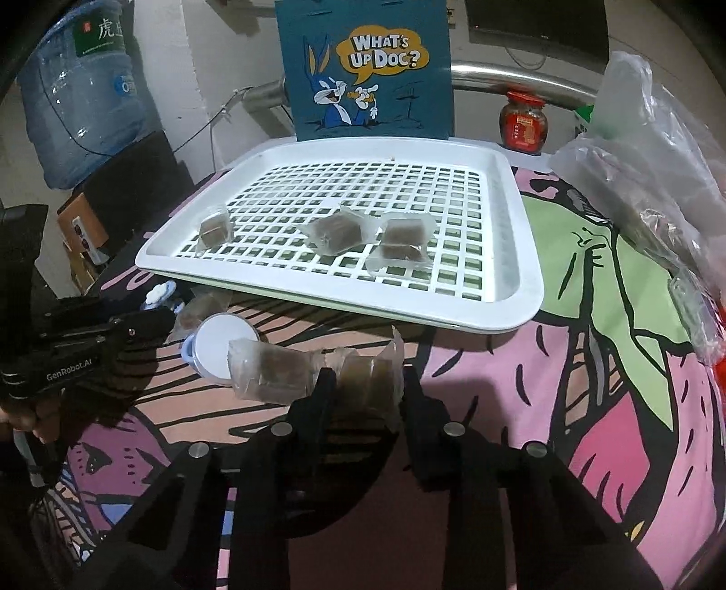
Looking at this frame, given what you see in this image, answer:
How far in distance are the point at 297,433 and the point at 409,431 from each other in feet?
0.11

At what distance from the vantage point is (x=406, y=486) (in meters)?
0.10

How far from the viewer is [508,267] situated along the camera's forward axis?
146 mm

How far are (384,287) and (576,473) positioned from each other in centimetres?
13.2

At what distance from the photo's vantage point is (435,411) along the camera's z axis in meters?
0.09

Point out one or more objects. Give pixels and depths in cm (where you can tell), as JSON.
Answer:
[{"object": "clear-wrapped brown packet", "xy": [370, 373]}, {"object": "white lid", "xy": [222, 347], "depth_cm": 13.0}, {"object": "tray", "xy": [521, 282], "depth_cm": 12.1}, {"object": "red jar", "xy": [524, 120], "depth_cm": 30.6}]

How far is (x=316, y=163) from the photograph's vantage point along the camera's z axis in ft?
1.04

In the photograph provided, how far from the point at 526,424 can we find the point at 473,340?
0.06 m

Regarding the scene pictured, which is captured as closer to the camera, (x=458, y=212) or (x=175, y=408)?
(x=175, y=408)

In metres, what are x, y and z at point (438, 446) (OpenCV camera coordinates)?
(0.021, 0.040, 0.070)

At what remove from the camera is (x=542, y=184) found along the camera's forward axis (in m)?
0.26

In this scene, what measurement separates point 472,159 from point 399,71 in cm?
19.5

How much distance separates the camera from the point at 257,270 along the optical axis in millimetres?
144

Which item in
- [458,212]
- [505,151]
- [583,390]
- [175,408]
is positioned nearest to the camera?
[583,390]

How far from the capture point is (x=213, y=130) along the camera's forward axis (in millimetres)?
407

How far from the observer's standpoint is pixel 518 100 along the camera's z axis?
0.29m

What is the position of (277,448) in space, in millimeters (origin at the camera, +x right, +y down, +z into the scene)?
(-24, 38, 65)

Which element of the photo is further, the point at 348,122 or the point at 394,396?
the point at 348,122
